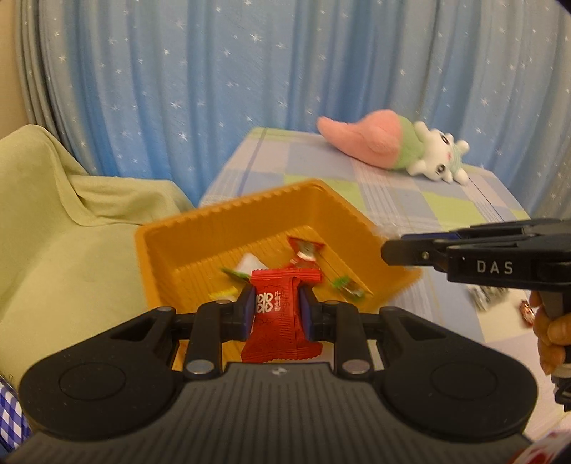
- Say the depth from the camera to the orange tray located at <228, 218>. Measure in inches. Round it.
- 13 in from the camera.
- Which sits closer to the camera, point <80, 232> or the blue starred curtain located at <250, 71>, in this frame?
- That's the blue starred curtain located at <250, 71>.
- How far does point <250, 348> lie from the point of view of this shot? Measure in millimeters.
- Somewhere near 136 mm.
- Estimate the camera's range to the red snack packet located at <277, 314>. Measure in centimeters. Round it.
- Somewhere near 14 cm.
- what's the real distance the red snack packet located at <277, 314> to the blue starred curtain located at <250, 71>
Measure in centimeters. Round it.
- 73 cm or so.
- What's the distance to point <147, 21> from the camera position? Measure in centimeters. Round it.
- The camera is 57 cm from point <147, 21>.
